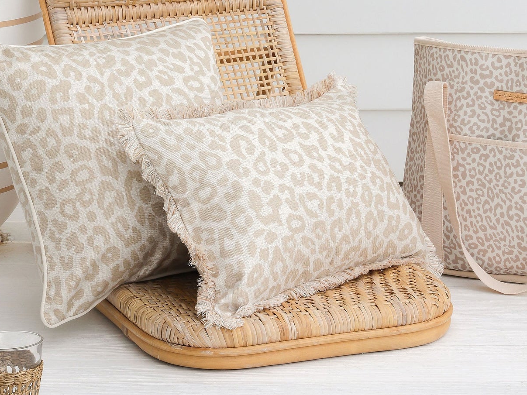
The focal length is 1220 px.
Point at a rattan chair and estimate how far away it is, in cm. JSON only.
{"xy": [254, 58], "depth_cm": 227.5}
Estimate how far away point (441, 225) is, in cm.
209.2
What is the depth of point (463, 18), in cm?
261.9
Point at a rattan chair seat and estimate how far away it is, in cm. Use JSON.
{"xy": [284, 321], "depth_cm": 175.4}
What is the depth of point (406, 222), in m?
1.908
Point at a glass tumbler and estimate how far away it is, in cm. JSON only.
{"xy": [7, 381], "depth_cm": 153.3}
